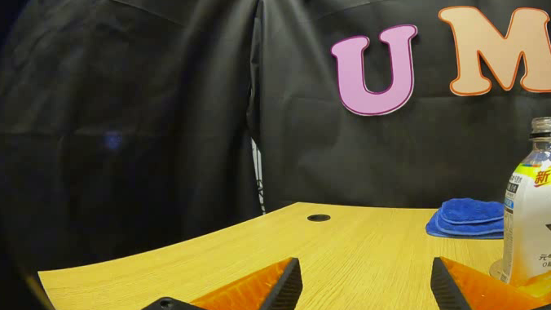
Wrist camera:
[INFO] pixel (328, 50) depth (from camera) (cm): 71.4
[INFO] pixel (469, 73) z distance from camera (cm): 47.5
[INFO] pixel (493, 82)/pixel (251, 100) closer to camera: pixel (493, 82)
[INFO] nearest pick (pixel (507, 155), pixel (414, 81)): pixel (507, 155)
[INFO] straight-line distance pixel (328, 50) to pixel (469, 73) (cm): 41.6
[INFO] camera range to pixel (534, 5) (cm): 32.0
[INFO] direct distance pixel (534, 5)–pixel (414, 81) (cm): 46.9
